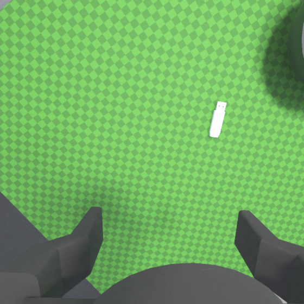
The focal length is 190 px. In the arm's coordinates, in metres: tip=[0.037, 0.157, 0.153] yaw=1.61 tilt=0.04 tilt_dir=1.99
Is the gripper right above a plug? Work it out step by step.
Plug: pixel (217, 119)
Where the gripper would land: (155, 150)
Gap right in the picture ≈ 0.083 m
Gap up in the picture ≈ 0.046 m
Picture right, in the arm's axes = (cos(yaw), sin(yaw)) = (cos(1.61), sin(1.61)) = (-0.039, 0.999)
Picture up, in the arm's axes = (-sin(yaw), cos(yaw)) = (-0.999, -0.039)
Move = gap right × picture right + gap up × picture up = 0.083 × (-0.039, 0.999) + 0.046 × (-0.999, -0.039) = (-0.049, 0.081) m
Goal = tip + move = (0.037, 0.157) + (-0.049, 0.081) = (-0.012, 0.238) m
Distance to move = √((-0.049)² + 0.081²) = 0.095 m
Lined up (within 0.02 m)? 0.095 ≥ 0.02, so no
